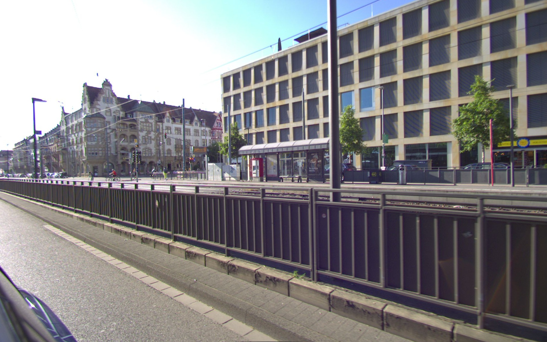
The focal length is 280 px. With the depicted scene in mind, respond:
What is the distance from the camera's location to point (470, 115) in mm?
22820

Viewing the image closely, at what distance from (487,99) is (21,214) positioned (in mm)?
29442

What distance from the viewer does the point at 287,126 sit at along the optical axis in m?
44.5

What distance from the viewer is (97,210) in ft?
24.0

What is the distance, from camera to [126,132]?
78095 millimetres

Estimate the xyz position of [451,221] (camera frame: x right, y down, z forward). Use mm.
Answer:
(3336, 902, 5187)

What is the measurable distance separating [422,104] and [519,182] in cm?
2095

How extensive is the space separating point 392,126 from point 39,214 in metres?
34.3

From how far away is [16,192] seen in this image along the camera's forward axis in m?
15.6

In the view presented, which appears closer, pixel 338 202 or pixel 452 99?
pixel 338 202

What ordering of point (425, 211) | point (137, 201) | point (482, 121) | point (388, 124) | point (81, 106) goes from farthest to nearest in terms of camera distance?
point (81, 106), point (388, 124), point (482, 121), point (425, 211), point (137, 201)

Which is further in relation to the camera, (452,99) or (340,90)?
(452,99)

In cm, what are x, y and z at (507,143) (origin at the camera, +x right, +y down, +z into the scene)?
(2285, -245, 2730)

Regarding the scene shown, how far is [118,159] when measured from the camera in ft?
251

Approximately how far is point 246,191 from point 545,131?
1081 inches

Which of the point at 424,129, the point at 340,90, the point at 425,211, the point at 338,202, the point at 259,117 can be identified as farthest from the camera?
the point at 259,117

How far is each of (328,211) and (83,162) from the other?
88863 mm

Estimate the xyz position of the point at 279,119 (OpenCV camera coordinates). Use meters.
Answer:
(1.61, -7.95, 46.00)

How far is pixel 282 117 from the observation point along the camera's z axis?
149 feet

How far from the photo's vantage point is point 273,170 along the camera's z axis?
23.0 metres

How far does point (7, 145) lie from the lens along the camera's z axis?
31.9 m

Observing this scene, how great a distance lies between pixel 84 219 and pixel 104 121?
262 feet

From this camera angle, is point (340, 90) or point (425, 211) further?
point (425, 211)
